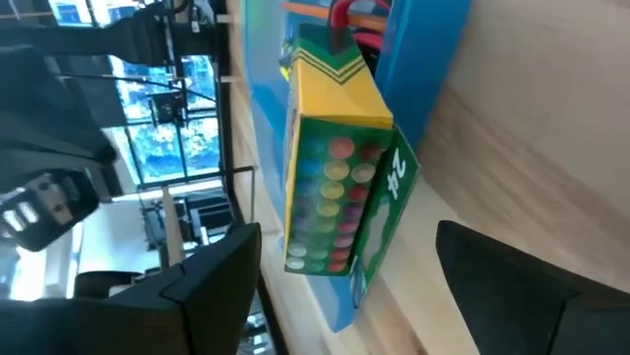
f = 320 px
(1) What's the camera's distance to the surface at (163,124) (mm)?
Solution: 4129 mm.
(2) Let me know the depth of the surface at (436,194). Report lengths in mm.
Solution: 162 mm.
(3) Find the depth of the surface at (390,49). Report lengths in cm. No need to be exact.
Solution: 12 cm.
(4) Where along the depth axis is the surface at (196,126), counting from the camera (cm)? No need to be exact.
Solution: 426 cm.
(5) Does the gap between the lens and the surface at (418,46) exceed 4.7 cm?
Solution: Yes.
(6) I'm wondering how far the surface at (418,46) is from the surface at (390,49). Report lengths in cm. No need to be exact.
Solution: 1 cm.
